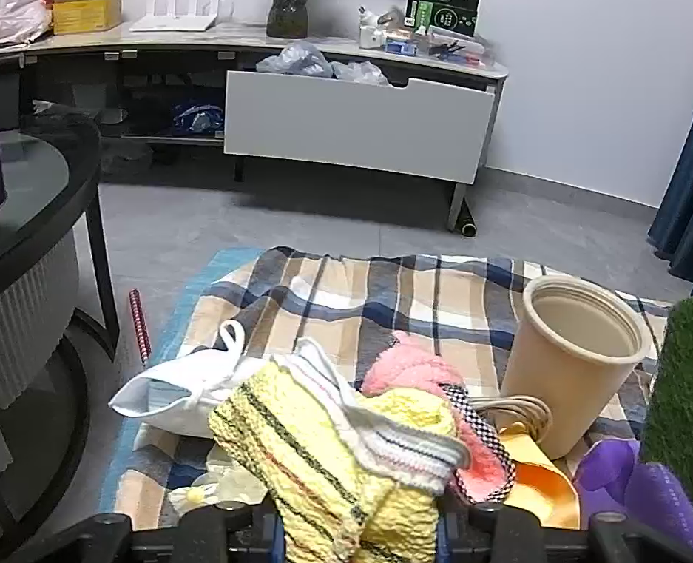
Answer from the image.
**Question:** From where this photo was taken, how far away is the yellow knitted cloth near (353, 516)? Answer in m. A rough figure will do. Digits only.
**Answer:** 0.10

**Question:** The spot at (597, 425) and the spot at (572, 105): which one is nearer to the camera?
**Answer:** spot at (597, 425)

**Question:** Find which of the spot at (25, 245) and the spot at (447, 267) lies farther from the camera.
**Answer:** spot at (447, 267)

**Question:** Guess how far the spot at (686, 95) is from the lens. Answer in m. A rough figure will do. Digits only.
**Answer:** 1.49

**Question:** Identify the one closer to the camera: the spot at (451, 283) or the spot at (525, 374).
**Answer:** spot at (525, 374)

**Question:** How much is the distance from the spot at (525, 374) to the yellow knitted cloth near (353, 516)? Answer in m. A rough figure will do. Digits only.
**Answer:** 0.25

